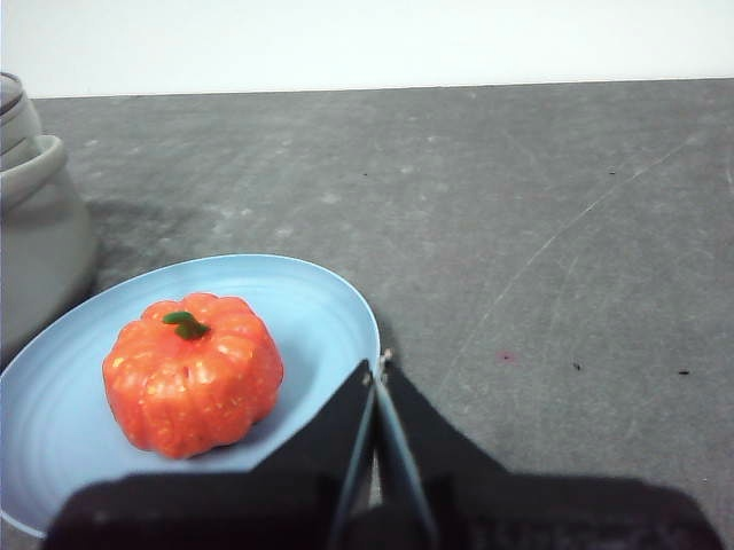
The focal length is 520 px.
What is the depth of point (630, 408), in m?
0.257
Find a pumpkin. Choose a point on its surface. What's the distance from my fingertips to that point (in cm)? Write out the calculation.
Where the fingertips would meet: at (375, 373), depth ≈ 13.4 cm
Pumpkin: at (192, 371), depth ≈ 22.5 cm
Forward = object depth − fingertip depth = 22.5 − 13.4 = 9.1 cm
Right of the fingertips ≈ -8.0 cm
Down from the fingertips ≈ 1.7 cm
Total distance = √(forward² + right² + down²) = √(9.1² + (-8.0)² + 1.7²) = 12.2 cm
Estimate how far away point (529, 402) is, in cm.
26.5
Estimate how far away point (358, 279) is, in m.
0.365
